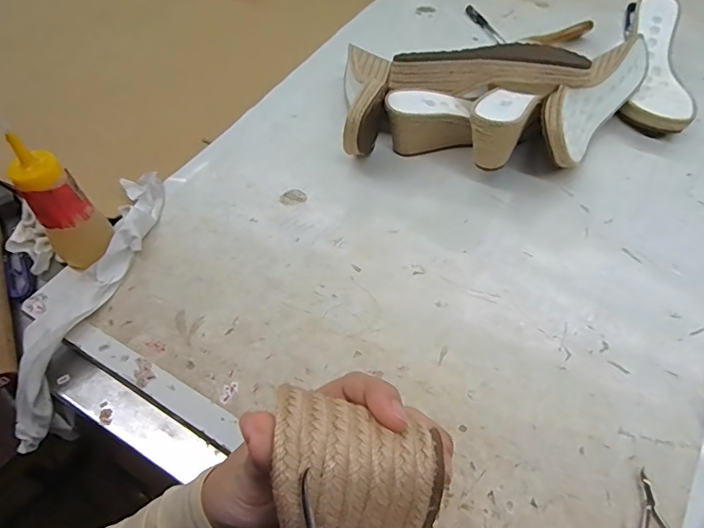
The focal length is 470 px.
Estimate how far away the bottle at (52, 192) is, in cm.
48.8
